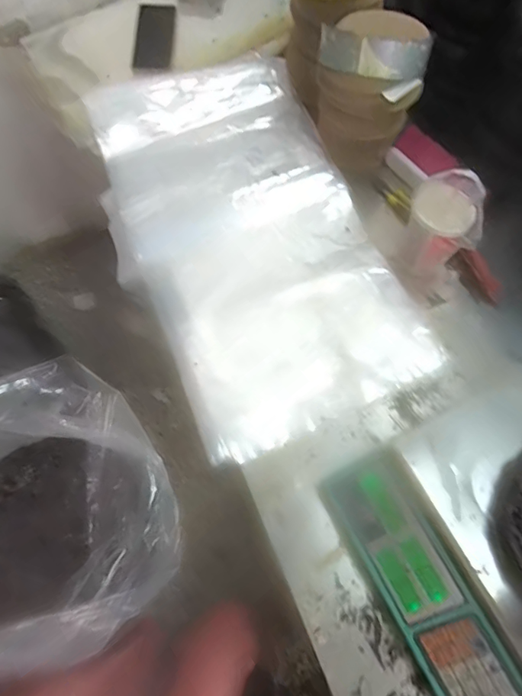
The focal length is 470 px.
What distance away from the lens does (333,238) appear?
0.784m

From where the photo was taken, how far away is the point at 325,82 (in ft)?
2.424

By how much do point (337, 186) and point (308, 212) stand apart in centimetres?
6.8

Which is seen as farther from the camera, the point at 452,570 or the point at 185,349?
the point at 185,349

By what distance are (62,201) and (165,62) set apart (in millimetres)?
656

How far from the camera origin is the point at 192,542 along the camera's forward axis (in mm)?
1186

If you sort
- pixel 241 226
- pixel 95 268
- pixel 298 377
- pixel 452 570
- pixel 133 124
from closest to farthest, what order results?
pixel 452 570
pixel 298 377
pixel 241 226
pixel 133 124
pixel 95 268

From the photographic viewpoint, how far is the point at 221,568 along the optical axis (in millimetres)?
1127

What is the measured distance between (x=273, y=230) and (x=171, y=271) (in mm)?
182

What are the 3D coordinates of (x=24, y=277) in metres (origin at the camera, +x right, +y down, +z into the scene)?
(-0.728, -0.218, 1.440)

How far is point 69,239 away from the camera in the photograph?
1.447m

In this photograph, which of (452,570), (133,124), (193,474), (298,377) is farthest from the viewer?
(193,474)

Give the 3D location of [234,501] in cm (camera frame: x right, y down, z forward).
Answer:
(-6.8, 39.7, 121.3)

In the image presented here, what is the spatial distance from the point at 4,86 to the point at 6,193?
37.1 cm

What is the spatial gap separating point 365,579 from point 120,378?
0.978 meters

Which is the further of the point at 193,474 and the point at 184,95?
the point at 193,474

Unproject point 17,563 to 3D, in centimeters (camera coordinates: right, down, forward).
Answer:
(-22.9, 20.3, 43.9)

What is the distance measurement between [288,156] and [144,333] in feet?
2.372

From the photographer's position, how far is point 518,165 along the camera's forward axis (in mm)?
731

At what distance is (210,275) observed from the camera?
0.751 meters

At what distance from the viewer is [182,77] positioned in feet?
2.860

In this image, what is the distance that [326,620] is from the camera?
0.582m
